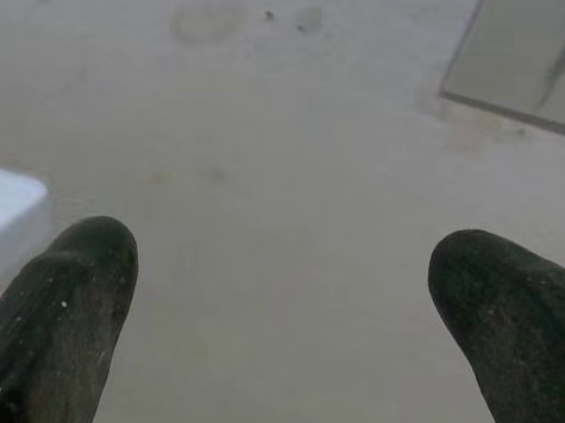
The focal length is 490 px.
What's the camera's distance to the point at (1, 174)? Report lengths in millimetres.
Approximately 406 millimetres.
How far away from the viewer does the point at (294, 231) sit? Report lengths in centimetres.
Approximately 60.2 centimetres.
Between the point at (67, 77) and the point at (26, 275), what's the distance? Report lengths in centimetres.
Approximately 54.4 centimetres.
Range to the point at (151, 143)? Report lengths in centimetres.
Approximately 57.0 centimetres.
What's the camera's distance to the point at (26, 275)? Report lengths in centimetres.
Approximately 7.2 centimetres.
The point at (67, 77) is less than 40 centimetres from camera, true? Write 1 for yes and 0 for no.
0
